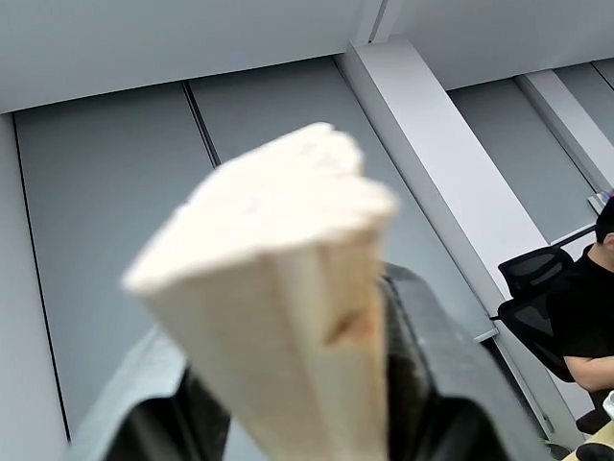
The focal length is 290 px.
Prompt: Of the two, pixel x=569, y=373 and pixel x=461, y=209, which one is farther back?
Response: pixel x=461, y=209

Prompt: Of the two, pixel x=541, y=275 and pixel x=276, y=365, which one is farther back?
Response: pixel x=541, y=275

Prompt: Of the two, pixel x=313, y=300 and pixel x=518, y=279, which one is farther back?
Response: pixel x=518, y=279

